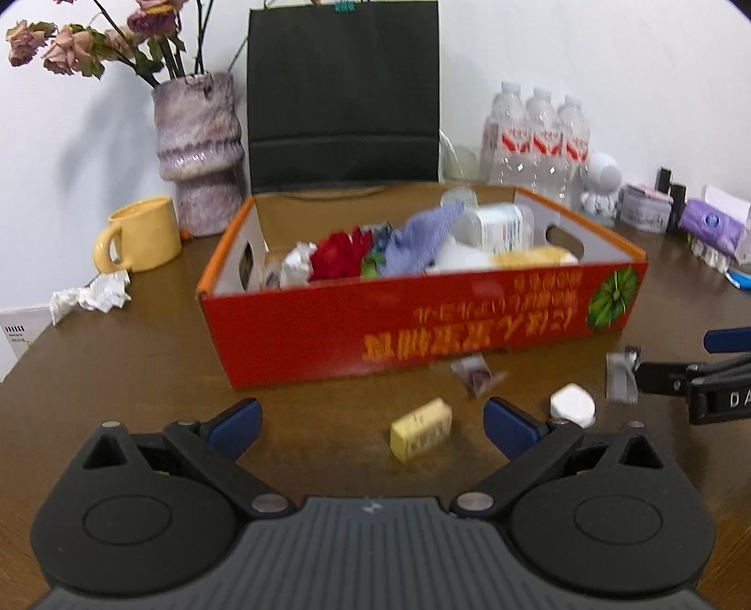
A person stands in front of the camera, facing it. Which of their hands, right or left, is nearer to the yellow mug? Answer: right
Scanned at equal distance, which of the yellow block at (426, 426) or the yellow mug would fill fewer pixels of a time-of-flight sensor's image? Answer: the yellow block
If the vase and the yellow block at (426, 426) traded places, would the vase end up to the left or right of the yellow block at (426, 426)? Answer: right
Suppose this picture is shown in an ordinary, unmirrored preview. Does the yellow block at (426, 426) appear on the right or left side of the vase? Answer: right
